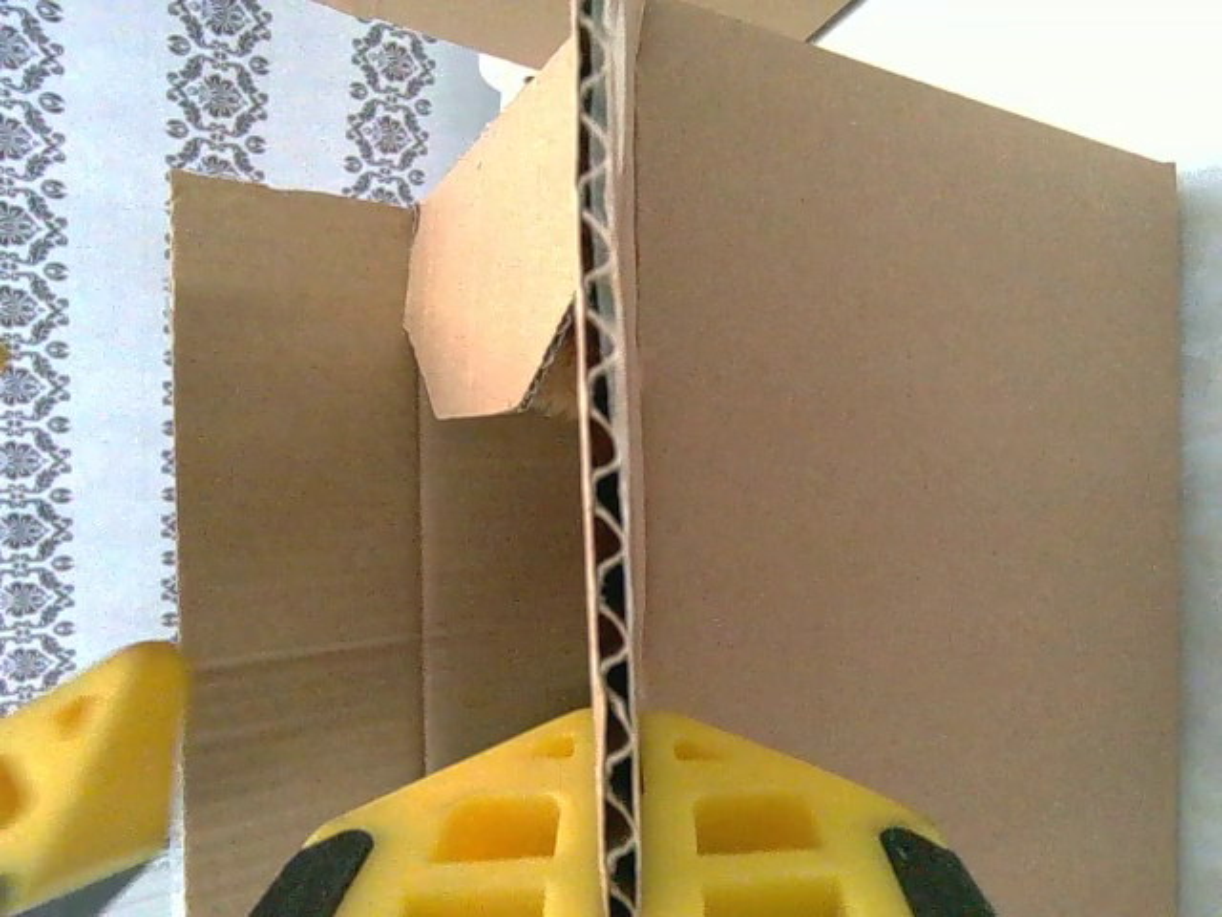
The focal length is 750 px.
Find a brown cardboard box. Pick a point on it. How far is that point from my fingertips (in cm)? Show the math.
Where the fingertips would meet: at (616, 750), depth ≈ 9.3 cm
Brown cardboard box: at (898, 430), depth ≈ 14.6 cm
Forward = object depth - fingertip depth = 14.6 - 9.3 = 5.3 cm
Right of the fingertips ≈ 5.5 cm
Down from the fingertips ≈ -4.2 cm
Straight-line distance = √(forward² + right² + down²) = √(5.3² + 5.5² + (-4.2)²) = 8.7 cm
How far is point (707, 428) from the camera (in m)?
0.12
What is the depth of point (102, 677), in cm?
12.0
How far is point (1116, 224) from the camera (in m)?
0.18
